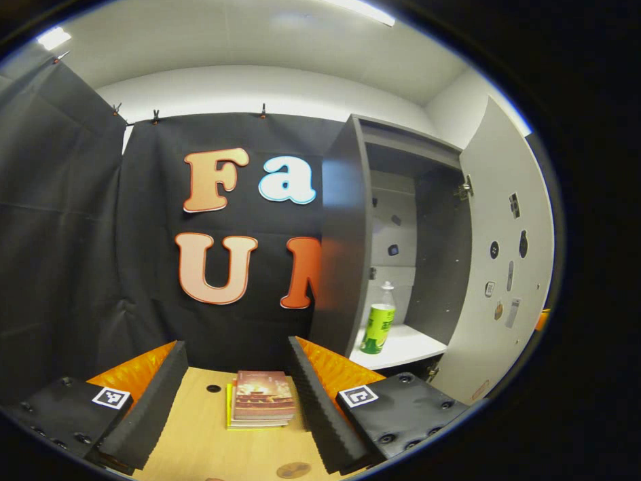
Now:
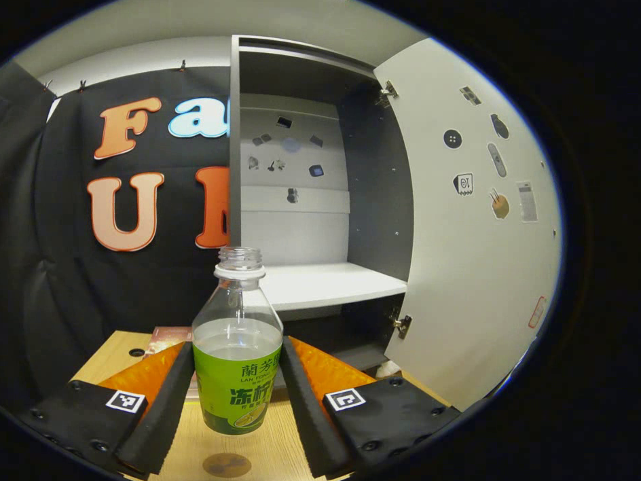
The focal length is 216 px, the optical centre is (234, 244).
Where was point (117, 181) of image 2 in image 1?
[209, 239]
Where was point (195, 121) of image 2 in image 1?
[285, 184]
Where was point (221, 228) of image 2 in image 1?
[304, 293]
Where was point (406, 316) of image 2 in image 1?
[437, 368]
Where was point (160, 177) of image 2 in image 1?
[254, 242]
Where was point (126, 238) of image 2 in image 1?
[215, 293]
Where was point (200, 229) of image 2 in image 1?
[286, 292]
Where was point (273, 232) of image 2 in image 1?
hidden
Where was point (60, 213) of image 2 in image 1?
[142, 258]
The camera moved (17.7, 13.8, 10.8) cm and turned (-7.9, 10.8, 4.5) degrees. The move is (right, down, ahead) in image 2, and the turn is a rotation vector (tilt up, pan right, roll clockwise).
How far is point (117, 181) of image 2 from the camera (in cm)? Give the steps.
Same point in image 1: (209, 239)
Lens distortion: too large to triangulate
Estimated depth ≈ 70.0 cm
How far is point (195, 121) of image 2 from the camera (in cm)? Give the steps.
Same point in image 1: (285, 184)
Lens distortion: too large to triangulate
Estimated depth ≈ 70.4 cm
